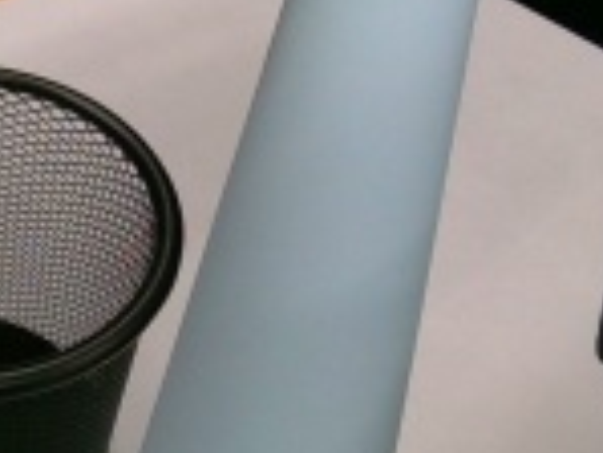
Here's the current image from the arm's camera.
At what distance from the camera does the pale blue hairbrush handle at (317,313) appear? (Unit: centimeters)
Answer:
10.3 cm
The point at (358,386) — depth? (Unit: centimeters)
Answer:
10.5 cm
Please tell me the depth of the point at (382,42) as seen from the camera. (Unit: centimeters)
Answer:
10.6 cm
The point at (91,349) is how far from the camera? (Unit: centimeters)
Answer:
15.4 cm
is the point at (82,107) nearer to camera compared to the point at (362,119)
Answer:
no
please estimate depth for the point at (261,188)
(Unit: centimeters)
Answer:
10.7 cm
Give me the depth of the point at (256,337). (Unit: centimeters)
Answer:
10.2 cm
